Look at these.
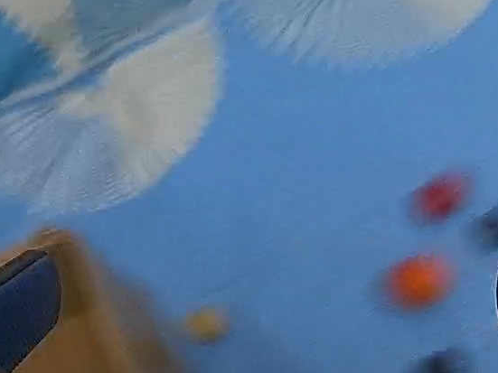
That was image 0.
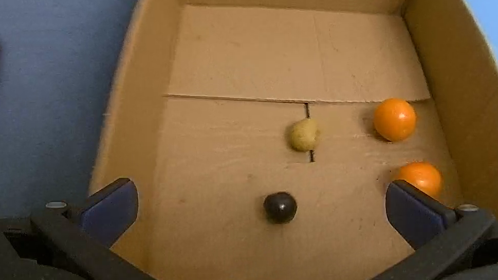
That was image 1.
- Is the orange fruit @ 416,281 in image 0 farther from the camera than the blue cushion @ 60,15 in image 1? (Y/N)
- Y
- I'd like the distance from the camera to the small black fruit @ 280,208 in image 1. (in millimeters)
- around 278 mm
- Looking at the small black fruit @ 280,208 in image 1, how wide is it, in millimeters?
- around 25 mm
